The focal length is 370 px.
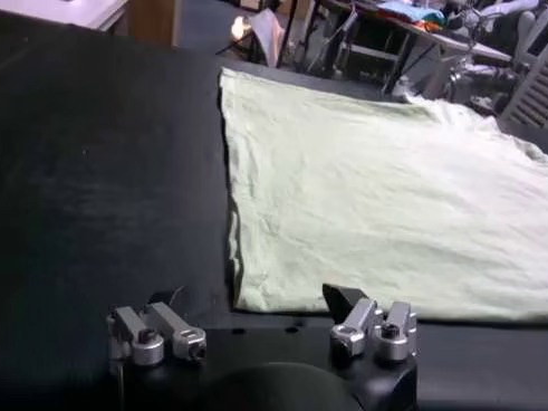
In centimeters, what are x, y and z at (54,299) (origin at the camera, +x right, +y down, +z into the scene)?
(-12.1, 5.2, 19.1)

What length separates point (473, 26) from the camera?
2514 mm

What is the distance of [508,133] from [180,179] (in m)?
0.654

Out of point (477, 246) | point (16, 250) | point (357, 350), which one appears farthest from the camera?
point (477, 246)

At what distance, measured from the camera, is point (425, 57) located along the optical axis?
344.8 cm

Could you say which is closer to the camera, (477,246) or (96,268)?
(96,268)

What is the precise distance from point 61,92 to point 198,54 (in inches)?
11.00

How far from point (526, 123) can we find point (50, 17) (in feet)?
5.273

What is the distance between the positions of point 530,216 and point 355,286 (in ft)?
0.975

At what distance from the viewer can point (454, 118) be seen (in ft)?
2.201

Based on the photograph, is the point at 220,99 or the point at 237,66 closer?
the point at 220,99

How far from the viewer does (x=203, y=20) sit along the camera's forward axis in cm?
441.3

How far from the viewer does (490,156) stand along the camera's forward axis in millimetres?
566

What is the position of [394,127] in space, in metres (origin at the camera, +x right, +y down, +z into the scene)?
(0.178, -0.116, 0.565)

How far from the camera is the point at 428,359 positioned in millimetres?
237

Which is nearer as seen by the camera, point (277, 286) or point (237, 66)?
point (277, 286)

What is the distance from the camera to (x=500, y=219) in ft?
1.360

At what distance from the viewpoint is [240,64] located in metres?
0.623

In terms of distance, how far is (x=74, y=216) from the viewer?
0.799 feet

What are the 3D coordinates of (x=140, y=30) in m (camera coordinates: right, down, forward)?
(-0.410, -0.533, 1.085)

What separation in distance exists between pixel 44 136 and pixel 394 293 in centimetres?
31.8

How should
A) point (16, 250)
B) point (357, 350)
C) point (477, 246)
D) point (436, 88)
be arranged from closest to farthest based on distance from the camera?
point (357, 350)
point (16, 250)
point (477, 246)
point (436, 88)
